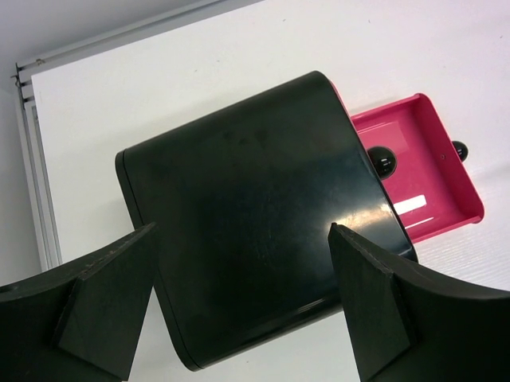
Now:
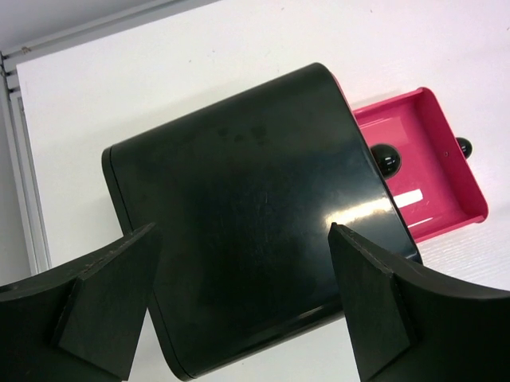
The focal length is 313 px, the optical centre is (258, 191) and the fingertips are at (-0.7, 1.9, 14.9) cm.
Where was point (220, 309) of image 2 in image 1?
[225, 301]
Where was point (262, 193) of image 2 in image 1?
[265, 193]
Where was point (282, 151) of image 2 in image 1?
[283, 153]
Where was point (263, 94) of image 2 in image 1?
[264, 101]
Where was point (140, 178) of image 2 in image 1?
[152, 180]
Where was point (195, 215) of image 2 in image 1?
[202, 214]
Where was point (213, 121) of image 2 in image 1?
[218, 126]
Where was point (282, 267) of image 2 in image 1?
[284, 262]
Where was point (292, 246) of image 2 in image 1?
[293, 242]
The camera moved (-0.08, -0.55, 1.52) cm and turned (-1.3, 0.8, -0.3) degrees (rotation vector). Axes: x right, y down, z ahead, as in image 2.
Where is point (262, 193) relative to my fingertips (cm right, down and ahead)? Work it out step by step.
In image 1: (265, 193)
Lens distortion: small
With the camera's turn undone = (265, 193) rotated by (1.3, -0.8, 0.3) degrees = (261, 186)
Disparity in y = 186 − 193 = -7 px, too small to triangulate
Depth by eye ≈ 22.5 cm
Right of the camera = (x − centre x) × depth / focal length = (262 − 258) × 22.5 / 313 = 0.3 cm
Down from the camera = (y − centre y) × depth / focal length = (193 − 191) × 22.5 / 313 = 0.1 cm
Offset = (right, down, depth) − fingertips = (0.3, 0.1, 22.5) − (-0.7, 1.9, 14.9) = (1.0, -1.8, 7.6) cm
Between the fingers? no
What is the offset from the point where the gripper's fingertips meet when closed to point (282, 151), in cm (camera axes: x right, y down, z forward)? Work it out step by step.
In image 1: (283, 153)
Lens distortion: small
With the camera's turn undone = (283, 153) rotated by (1.3, -0.8, 0.3) degrees = (279, 146)
Disparity in y = 146 − 151 = -5 px, too small to triangulate
Depth by eye ≈ 22.9 cm
Right of the camera = (x − centre x) × depth / focal length = (282 − 258) × 22.9 / 313 = 1.8 cm
Down from the camera = (y − centre y) × depth / focal length = (151 − 191) × 22.9 / 313 = -2.9 cm
Offset = (right, down, depth) − fingertips = (1.8, -2.9, 22.9) − (-0.7, 1.9, 14.9) = (2.5, -4.8, 8.0) cm
Between the fingers? no
